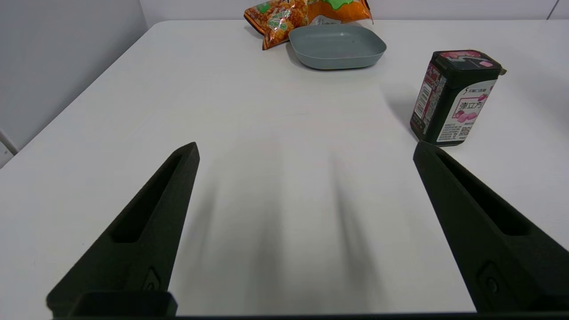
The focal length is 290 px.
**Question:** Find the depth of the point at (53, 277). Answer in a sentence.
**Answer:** Along the camera's viewing axis, the point at (53, 277) is 7.2 in out.

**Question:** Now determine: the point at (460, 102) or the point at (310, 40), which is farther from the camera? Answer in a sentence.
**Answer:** Comparing the point at (460, 102) with the point at (310, 40), the object at greater depth is the point at (310, 40).

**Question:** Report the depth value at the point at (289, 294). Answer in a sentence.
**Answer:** The distance from the camera to the point at (289, 294) is 6.9 in.

